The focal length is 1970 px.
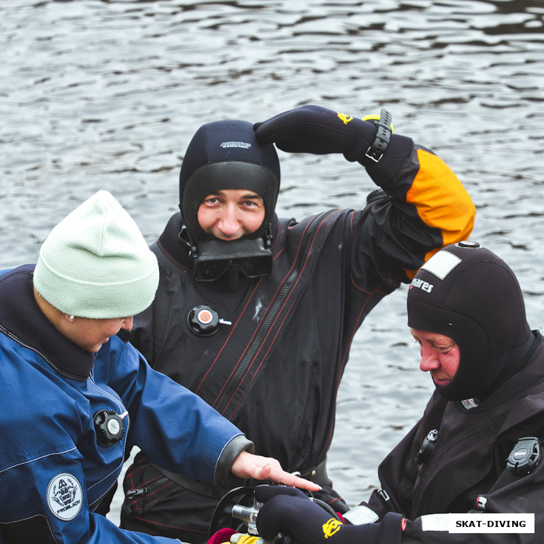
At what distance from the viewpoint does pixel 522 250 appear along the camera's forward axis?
53.6 ft

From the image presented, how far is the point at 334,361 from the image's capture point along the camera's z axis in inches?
332

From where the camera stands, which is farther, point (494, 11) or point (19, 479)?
point (494, 11)

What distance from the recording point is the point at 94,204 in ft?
19.7

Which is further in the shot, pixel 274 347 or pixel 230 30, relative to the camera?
pixel 230 30

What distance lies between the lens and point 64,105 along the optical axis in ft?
74.5

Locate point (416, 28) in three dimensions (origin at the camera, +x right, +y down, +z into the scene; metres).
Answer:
(1.86, -3.14, 25.30)

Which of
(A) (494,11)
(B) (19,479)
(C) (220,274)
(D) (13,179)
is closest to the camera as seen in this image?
(B) (19,479)

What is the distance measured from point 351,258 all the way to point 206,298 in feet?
2.17

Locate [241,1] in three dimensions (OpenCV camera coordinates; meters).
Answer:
(-0.43, -3.77, 27.39)

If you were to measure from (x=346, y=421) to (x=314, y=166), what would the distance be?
7126 mm

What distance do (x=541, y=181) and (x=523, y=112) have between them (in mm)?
2586

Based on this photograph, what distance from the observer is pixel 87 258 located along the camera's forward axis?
231 inches

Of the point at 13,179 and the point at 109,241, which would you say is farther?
the point at 13,179

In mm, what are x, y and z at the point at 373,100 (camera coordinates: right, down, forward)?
(1125, -1900, 21766)

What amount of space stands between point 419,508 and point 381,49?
58.4 feet

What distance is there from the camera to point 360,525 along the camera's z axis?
6250 millimetres

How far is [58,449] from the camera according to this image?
5832mm

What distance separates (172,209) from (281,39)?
303 inches

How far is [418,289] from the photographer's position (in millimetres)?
6648

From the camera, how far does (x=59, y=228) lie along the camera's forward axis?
5992 millimetres

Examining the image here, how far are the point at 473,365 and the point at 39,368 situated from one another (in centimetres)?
148

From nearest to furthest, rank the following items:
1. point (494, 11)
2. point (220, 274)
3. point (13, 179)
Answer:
point (220, 274), point (13, 179), point (494, 11)
